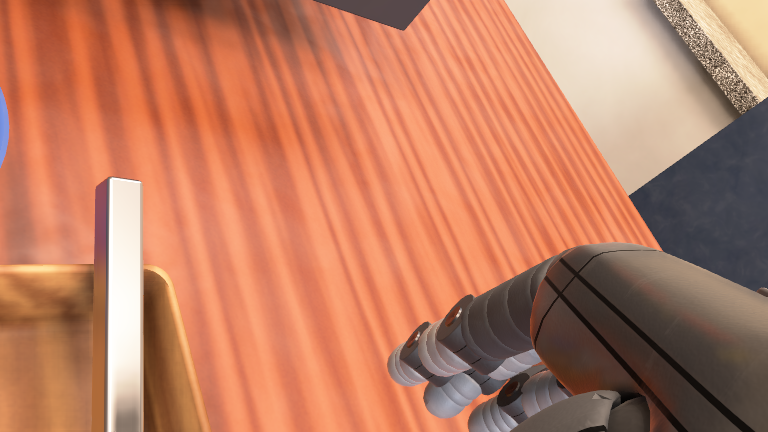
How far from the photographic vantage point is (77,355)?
0.268m

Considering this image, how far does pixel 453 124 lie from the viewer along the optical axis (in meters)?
0.597

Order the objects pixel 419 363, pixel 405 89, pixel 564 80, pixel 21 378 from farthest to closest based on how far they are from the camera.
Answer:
pixel 564 80, pixel 405 89, pixel 21 378, pixel 419 363

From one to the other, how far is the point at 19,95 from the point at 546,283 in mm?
307

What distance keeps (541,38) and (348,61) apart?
1.649 m

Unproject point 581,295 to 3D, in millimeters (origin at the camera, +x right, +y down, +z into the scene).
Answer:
(29, 12, 98)

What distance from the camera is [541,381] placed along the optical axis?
0.546 ft

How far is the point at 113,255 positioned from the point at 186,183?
12.7cm

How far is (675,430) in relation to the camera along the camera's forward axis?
0.212 ft

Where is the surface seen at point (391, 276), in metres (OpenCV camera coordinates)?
(0.005, 0.038, 0.423)

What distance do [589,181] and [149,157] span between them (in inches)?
19.68

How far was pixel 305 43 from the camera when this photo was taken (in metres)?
0.521

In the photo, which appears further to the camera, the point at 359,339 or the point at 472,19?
the point at 472,19

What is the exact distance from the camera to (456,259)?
478mm

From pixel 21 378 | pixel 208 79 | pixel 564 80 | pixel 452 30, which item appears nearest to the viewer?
pixel 21 378

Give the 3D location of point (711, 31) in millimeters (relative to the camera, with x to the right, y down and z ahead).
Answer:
(858, -483, 1743)

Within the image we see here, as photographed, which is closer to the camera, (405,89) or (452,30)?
(405,89)

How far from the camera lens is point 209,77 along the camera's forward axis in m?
0.425

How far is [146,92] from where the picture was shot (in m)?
0.383

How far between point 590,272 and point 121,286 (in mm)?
187

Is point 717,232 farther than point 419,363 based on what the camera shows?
Yes

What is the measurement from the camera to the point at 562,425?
0.247 ft

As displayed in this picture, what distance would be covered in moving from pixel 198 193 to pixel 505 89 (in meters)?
0.444
